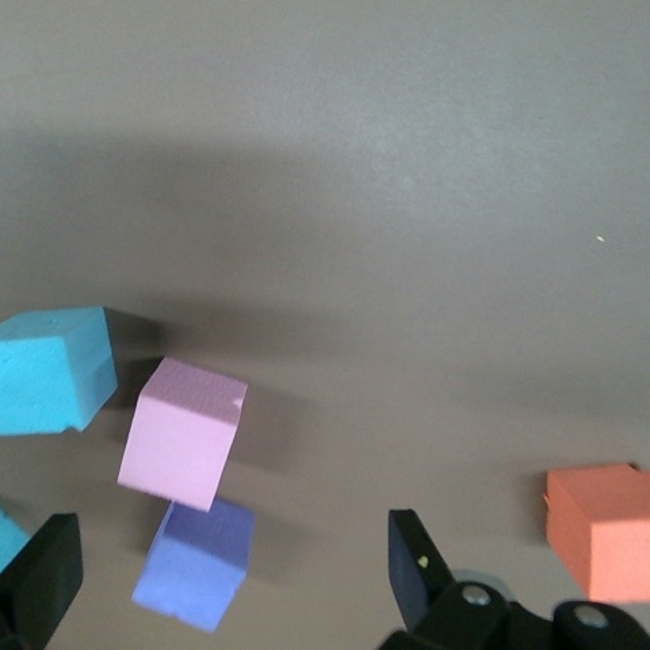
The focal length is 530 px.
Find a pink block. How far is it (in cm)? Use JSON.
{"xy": [180, 431], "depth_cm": 30.4}
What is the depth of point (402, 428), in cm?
35.7
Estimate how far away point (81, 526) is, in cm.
40.3
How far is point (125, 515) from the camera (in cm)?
39.6
